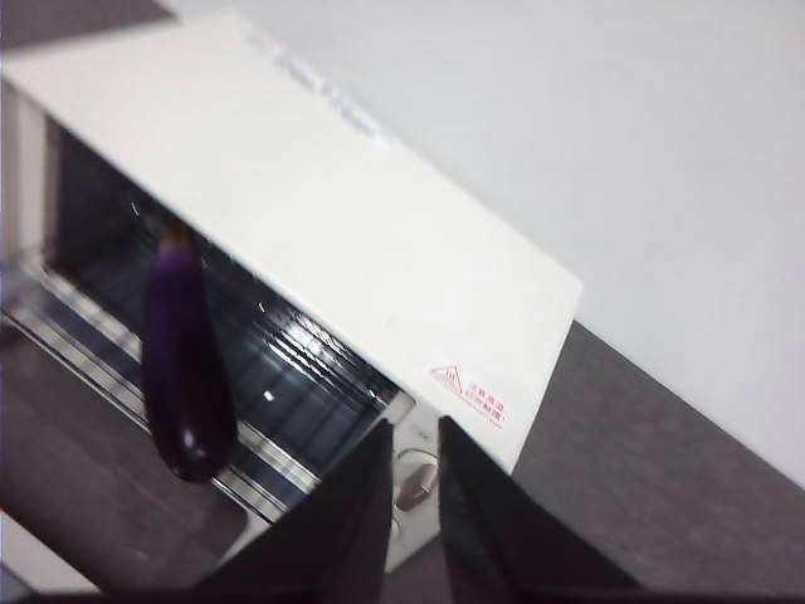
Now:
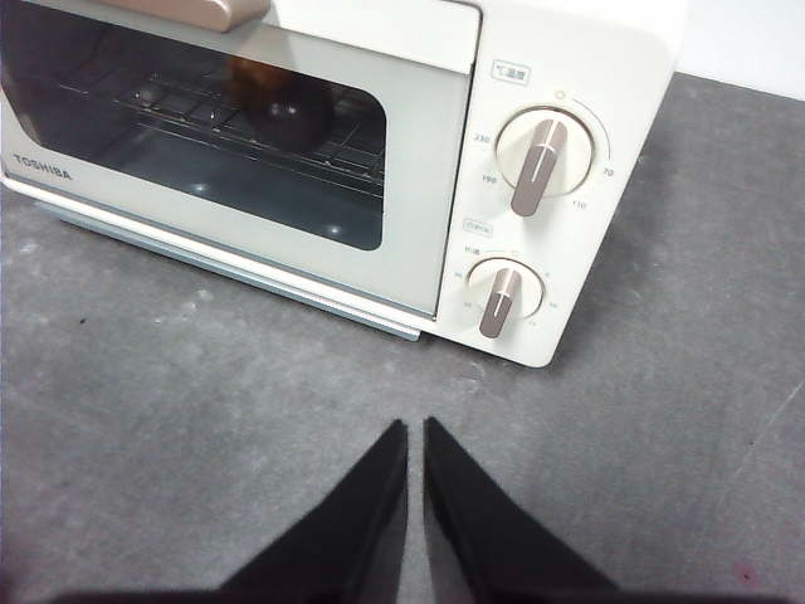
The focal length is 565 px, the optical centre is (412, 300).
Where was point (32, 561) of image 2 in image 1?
out of view
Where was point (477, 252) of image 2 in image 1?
hidden
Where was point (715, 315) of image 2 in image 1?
hidden
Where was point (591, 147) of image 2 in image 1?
hidden
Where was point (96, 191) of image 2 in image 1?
[82, 317]
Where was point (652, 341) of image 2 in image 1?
hidden
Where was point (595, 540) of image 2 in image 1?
out of view
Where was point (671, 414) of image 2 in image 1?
out of view
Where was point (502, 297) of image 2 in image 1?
hidden
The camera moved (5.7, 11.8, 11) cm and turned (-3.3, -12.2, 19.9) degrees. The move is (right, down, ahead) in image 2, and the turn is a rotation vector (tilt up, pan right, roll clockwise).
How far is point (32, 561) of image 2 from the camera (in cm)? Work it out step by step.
In image 1: out of view, so can't triangulate
Depth by eye: about 24.6 cm
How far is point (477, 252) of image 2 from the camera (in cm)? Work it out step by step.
In image 1: hidden, so can't triangulate
Depth by eye: about 25.9 cm
